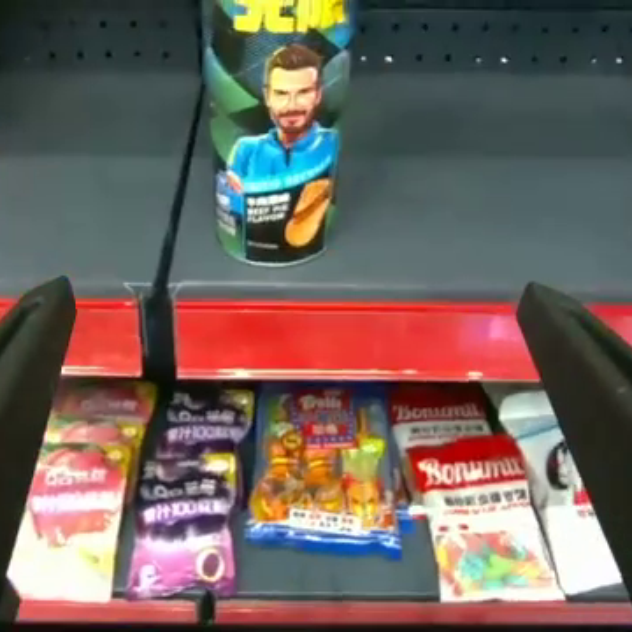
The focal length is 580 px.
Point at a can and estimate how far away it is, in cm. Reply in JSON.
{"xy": [276, 41], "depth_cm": 22.2}
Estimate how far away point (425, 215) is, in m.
0.333
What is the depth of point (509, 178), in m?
0.365
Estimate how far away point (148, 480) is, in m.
0.646
